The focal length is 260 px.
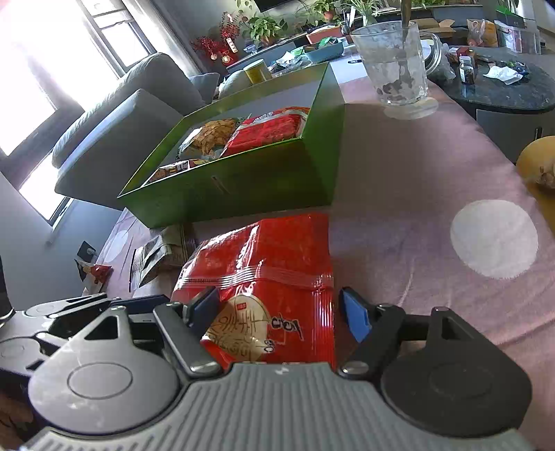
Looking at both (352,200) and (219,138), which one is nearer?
(352,200)

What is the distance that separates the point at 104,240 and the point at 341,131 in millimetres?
1293

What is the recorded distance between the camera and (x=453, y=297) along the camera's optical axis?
0.12 m

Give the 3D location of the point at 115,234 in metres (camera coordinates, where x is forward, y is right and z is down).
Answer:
(0.405, -0.305, 0.007)

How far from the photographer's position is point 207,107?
38.5 centimetres

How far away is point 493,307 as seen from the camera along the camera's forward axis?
4.22 inches

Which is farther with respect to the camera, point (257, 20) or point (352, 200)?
point (257, 20)

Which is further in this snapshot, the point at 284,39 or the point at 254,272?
the point at 284,39

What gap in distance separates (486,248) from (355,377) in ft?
0.46

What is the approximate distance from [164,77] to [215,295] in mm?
653

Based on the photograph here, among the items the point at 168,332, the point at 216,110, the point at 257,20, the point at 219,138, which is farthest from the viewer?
the point at 257,20

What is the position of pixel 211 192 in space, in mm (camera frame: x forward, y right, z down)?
(242, -67, -38)

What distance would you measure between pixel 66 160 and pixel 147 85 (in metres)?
0.40

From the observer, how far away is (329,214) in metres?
0.21

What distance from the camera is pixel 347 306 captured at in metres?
0.12

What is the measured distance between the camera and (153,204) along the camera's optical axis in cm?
28.6

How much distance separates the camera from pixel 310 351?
4.40 inches

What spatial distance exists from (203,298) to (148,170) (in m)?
0.31

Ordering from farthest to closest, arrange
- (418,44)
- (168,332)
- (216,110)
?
(216,110) → (418,44) → (168,332)

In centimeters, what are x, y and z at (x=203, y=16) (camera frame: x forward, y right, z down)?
(171.0, -72.9, -201.6)

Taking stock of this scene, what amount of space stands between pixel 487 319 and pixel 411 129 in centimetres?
20.3

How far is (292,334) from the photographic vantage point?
0.378ft

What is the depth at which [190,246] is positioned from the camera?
26.5 centimetres
